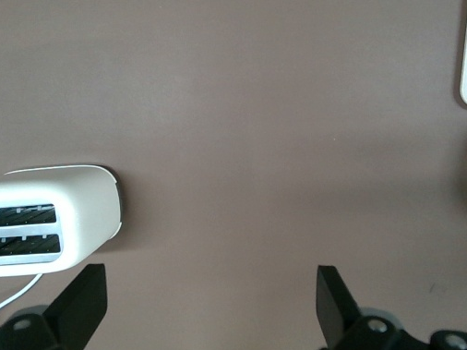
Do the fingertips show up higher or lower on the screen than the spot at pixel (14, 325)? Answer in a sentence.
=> The fingertips are higher in the image.
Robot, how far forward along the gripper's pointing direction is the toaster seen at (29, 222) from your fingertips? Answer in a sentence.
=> Along where the gripper points, the separation between its tips and the toaster seen at (29, 222) is 31.6 cm.
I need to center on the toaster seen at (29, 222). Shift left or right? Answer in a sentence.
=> To line up with the toaster seen at (29, 222), the gripper must shift left.
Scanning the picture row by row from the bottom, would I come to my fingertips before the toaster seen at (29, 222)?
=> Yes.
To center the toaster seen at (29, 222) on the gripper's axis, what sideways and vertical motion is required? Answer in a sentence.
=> Aligning the claw with the toaster seen at (29, 222) in the gripper's own frame takes 27.0 cm to the left and 6.2 cm down.
